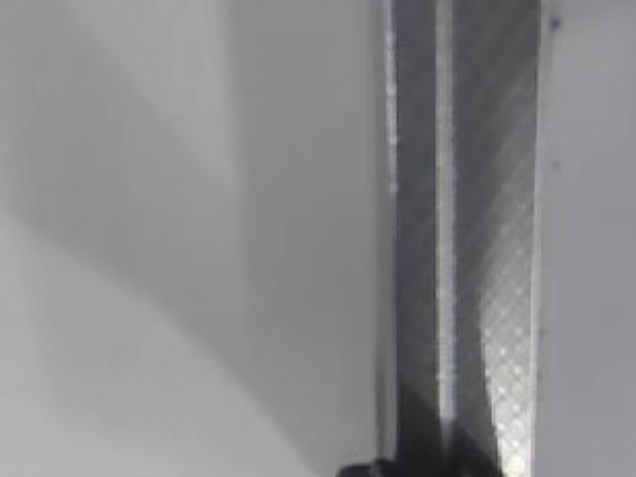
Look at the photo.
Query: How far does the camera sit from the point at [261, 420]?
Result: 13.8 cm
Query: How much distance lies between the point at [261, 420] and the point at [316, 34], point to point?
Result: 5.2 cm
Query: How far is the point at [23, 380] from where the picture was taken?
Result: 13.5 cm
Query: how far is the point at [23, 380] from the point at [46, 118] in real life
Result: 3.5 cm
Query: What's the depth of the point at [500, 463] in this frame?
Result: 12.2 cm
